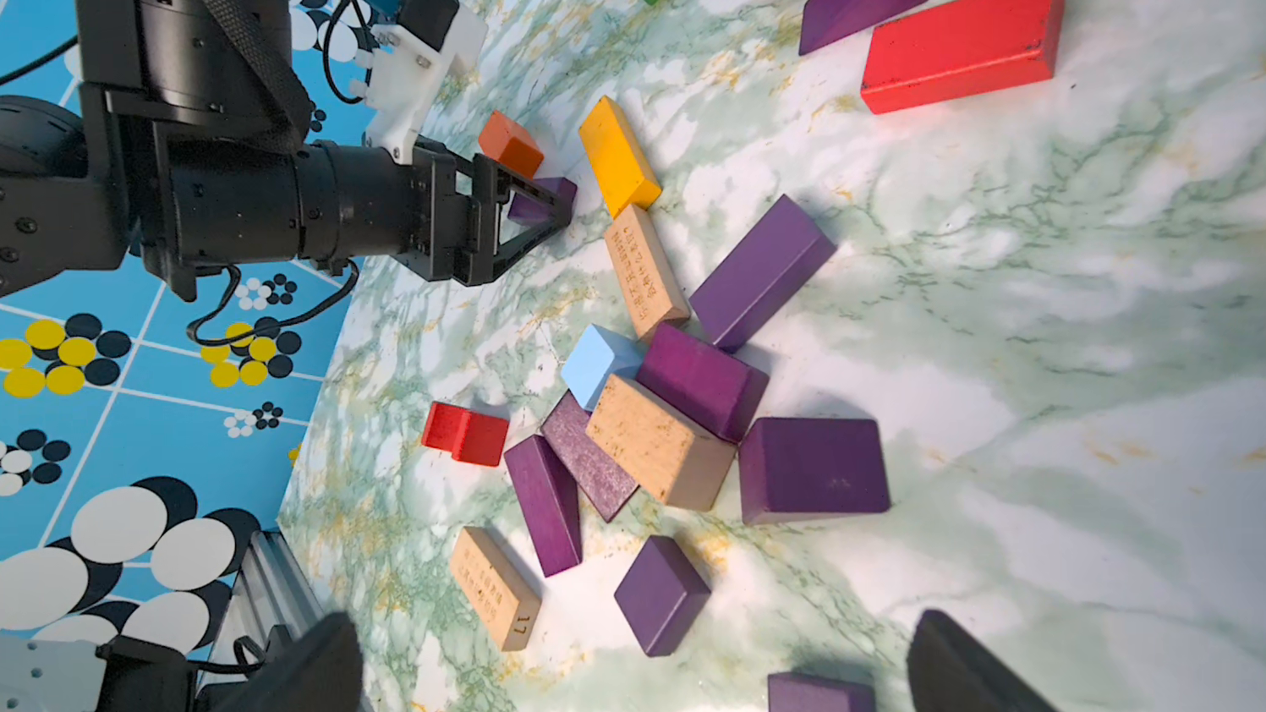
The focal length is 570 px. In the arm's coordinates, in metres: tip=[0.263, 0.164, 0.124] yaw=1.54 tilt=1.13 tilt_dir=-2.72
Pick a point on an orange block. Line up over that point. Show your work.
Orange block: pixel (505, 139)
Going straight down, the gripper lands at: (889, 645)
Offset right in the image ≈ -0.198 m
Offset up in the image ≈ 0.300 m
Image right, in the arm's axes = (cos(yaw), sin(yaw)) = (cos(1.54), sin(1.54)) = (0.031, 1.000)
Image up, in the arm's axes = (-sin(yaw), cos(yaw)) = (-1.000, 0.031)
Move = offset right * image right + offset up * image up = -0.198 * (0.031, 1.000) + 0.300 * (-1.000, 0.031) = (-0.306, -0.189) m
New position = tip + move = (0.263, 0.164) + (-0.306, -0.189) = (-0.043, -0.025) m
Length of the move = sqrt((-0.306)^2 + (-0.189)^2) = 0.360 m
Lined up before moving (within 0.02 m)? 0.360 >= 0.02, so no
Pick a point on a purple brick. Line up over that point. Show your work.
Purple brick: pixel (781, 252)
Going straight down, the gripper lands at: (889, 645)
Offset right in the image ≈ -0.009 m
Offset up in the image ≈ 0.129 m
Image right, in the arm's axes = (cos(yaw), sin(yaw)) = (cos(1.54), sin(1.54)) = (0.031, 1.000)
Image up, in the arm's axes = (-sin(yaw), cos(yaw)) = (-1.000, 0.031)
Move = offset right * image right + offset up * image up = -0.009 * (0.031, 1.000) + 0.129 * (-1.000, 0.031) = (-0.129, -0.005) m
New position = tip + move = (0.263, 0.164) + (-0.129, -0.005) = (0.134, 0.159) m
Length of the move = sqrt((-0.129)^2 + (-0.005)^2) = 0.129 m
Lined up before moving (within 0.02 m)? 0.129 >= 0.02, so no
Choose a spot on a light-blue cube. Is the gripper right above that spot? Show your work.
Light-blue cube: pixel (606, 354)
Going straight down, the gripper lands at: (889, 645)
Offset right in the image ≈ -0.092 m
Offset up in the image ≈ 0.109 m
Image right, in the arm's axes = (cos(yaw), sin(yaw)) = (cos(1.54), sin(1.54)) = (0.031, 1.000)
Image up, in the arm's axes = (-sin(yaw), cos(yaw)) = (-1.000, 0.031)
Move = offset right * image right + offset up * image up = -0.092 * (0.031, 1.000) + 0.109 * (-1.000, 0.031) = (-0.112, -0.089) m
New position = tip + move = (0.263, 0.164) + (-0.112, -0.089) = (0.151, 0.075) m
Length of the move = sqrt((-0.112)^2 + (-0.089)^2) = 0.143 m
Lined up (within 0.02 m)? 0.143 >= 0.02, so no
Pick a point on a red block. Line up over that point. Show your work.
Red block: pixel (978, 44)
Going straight down, the gripper lands at: (889, 645)
Offset right in the image ≈ 0.072 m
Offset up in the image ≈ 0.167 m
Image right, in the arm's axes = (cos(yaw), sin(yaw)) = (cos(1.54), sin(1.54)) = (0.031, 1.000)
Image up, in the arm's axes = (-sin(yaw), cos(yaw)) = (-1.000, 0.031)
Move = offset right * image right + offset up * image up = 0.072 * (0.031, 1.000) + 0.167 * (-1.000, 0.031) = (-0.165, 0.077) m
New position = tip + move = (0.263, 0.164) + (-0.165, 0.077) = (0.098, 0.241) m
Length of the move = sqrt((-0.165)^2 + 0.077^2) = 0.182 m
Lined up before moving (within 0.02 m)? 0.182 >= 0.02, so no
